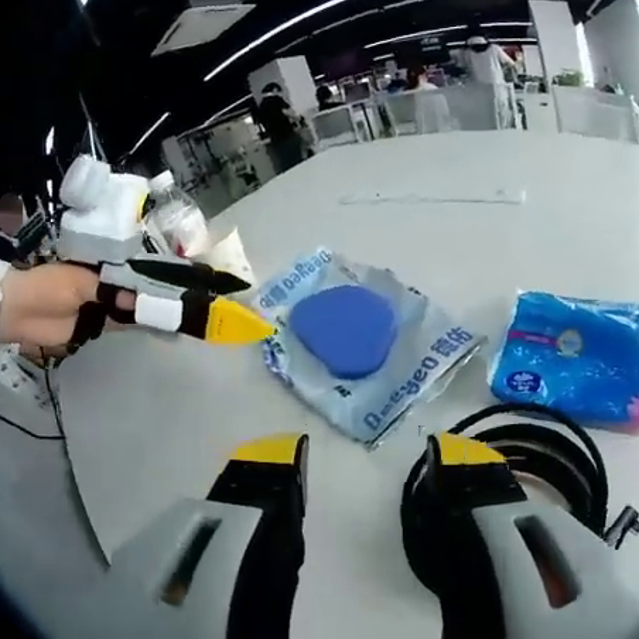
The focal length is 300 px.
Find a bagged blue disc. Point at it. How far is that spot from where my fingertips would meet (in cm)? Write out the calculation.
Where the fingertips would meet: pixel (389, 427), depth ≈ 12.8 cm
Bagged blue disc: pixel (351, 332), depth ≈ 22.9 cm
Forward = object depth - fingertip depth = 22.9 - 12.8 = 10.1 cm
Right of the fingertips ≈ -2.2 cm
Down from the fingertips ≈ -3.5 cm
Distance = √(forward² + right² + down²) = √(10.1² + (-2.2)² + (-3.5)²) = 10.9 cm
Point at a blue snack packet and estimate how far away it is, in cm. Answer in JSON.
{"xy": [591, 358], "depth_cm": 15.0}
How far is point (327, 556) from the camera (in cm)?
11.6
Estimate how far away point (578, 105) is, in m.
0.85
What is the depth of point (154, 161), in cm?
384.5
